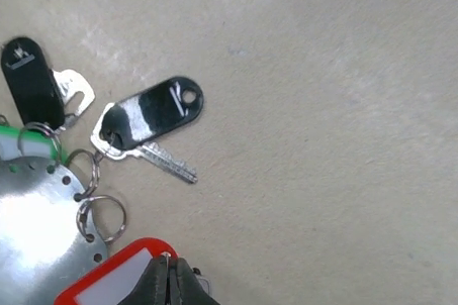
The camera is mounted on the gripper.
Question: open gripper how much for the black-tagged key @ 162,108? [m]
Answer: about 0.022 metres

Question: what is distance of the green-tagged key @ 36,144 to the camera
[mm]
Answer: about 205 millimetres

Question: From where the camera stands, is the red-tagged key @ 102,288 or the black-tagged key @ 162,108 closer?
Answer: the red-tagged key

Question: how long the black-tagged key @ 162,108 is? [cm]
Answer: about 5.0 centimetres

